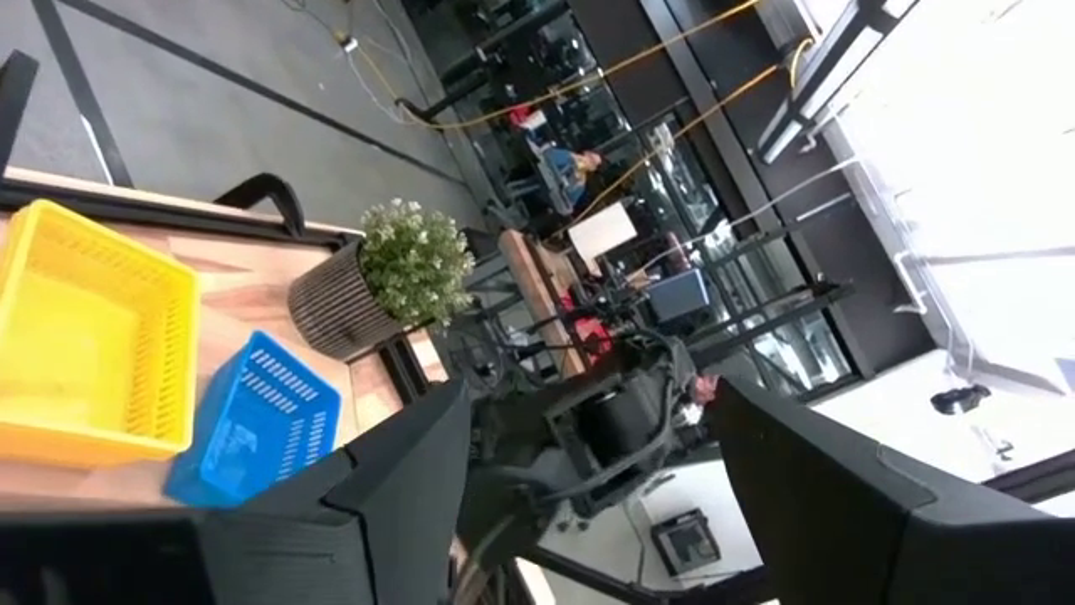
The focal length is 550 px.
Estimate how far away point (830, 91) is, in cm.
282.8
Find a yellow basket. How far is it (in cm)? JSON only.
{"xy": [98, 296], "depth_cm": 40.0}
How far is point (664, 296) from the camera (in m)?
3.666
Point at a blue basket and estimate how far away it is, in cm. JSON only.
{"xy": [266, 417], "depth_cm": 51.6}
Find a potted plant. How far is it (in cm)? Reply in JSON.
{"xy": [387, 286], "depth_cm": 66.6}
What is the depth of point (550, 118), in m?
4.461
